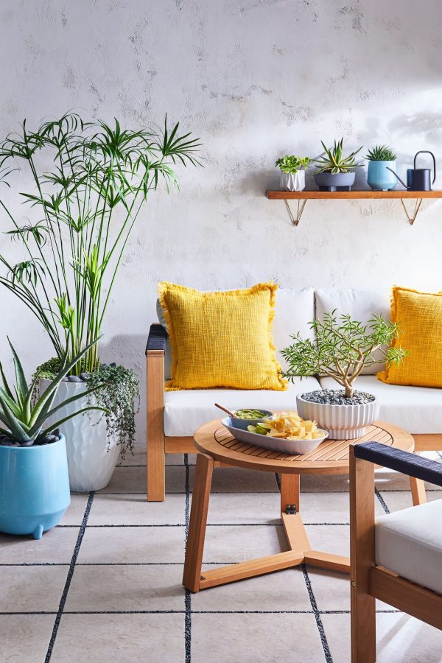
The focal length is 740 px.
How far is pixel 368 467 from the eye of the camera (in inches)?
74.5

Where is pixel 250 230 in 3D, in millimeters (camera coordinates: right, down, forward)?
(151, -525, 3828)

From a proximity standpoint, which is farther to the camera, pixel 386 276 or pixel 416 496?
pixel 386 276

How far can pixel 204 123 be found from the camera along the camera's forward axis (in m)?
3.73

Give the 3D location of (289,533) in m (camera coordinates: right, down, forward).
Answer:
(0.25, 0.74, 2.71)

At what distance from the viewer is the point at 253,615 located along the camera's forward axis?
220cm

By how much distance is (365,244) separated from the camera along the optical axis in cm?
387

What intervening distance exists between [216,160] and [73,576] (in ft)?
7.19

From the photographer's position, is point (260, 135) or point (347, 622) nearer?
point (347, 622)

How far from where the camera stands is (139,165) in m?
3.73

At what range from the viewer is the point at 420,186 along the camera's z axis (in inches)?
144

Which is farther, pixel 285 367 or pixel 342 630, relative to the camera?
pixel 285 367

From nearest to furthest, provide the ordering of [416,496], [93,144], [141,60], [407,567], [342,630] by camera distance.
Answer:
[407,567]
[342,630]
[416,496]
[93,144]
[141,60]

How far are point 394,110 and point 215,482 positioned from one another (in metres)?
2.07

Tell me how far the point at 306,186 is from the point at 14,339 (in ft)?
5.58

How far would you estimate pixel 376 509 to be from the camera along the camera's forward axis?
3.04m

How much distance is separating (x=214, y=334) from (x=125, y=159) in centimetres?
91

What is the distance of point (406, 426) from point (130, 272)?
1.59 m

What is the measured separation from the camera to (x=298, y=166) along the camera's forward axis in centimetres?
369

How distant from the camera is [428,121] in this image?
381 cm

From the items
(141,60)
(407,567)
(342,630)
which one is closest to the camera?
(407,567)

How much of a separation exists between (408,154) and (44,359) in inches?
85.1

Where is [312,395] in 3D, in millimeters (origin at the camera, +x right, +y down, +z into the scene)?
(300, 211, 2414)
